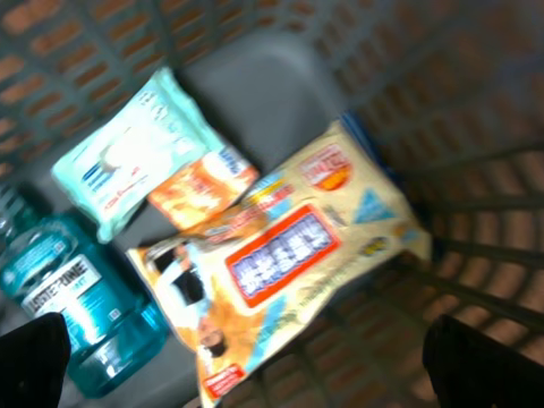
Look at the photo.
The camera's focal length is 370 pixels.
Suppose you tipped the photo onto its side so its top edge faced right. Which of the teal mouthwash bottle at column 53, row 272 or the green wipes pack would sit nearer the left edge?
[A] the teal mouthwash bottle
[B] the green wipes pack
[A] the teal mouthwash bottle
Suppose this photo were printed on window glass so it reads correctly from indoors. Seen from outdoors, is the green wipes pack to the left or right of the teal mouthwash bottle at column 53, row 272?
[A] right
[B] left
[B] left
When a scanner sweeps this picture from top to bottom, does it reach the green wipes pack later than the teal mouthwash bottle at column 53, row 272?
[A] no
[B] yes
[A] no
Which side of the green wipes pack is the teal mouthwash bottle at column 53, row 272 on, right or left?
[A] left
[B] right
[A] left
